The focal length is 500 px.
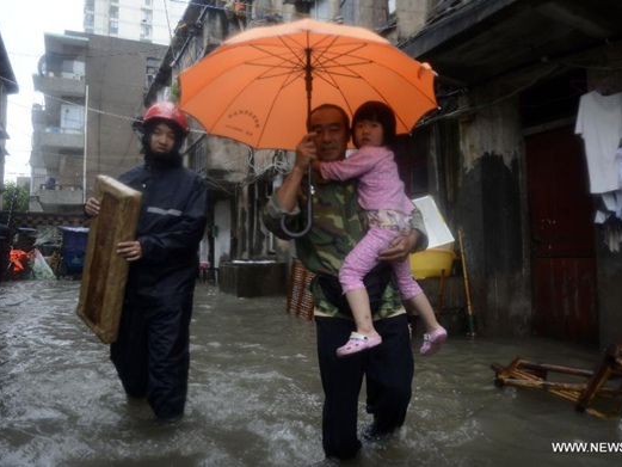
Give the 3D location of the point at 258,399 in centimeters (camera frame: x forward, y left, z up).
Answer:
(397, 42, -133)

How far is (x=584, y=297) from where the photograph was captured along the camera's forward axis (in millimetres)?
6376

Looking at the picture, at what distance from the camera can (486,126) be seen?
740cm

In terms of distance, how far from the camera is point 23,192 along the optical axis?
41.0m

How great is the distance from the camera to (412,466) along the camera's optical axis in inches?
105

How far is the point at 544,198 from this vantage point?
6.87 metres

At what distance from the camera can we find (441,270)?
698 centimetres

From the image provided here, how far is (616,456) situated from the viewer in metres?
2.78

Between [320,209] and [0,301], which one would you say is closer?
[320,209]

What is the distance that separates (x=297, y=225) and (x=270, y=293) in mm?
10689

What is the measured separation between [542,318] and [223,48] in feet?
20.5

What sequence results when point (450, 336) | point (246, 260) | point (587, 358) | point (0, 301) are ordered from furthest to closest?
1. point (246, 260)
2. point (0, 301)
3. point (450, 336)
4. point (587, 358)

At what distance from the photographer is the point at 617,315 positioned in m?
5.46

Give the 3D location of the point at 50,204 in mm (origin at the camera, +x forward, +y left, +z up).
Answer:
(32372, 16871, 1858)

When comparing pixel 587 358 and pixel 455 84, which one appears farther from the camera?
pixel 455 84

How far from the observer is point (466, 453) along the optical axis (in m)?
2.86

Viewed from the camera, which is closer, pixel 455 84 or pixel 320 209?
pixel 320 209

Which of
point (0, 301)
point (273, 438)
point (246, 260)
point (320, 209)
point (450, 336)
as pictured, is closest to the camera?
point (320, 209)

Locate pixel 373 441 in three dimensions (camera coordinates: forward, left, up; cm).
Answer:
(284, -36, -119)

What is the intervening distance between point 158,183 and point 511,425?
289 centimetres

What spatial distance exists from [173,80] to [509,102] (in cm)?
2009

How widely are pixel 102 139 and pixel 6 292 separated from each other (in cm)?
2319

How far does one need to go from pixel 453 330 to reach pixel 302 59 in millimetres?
5210
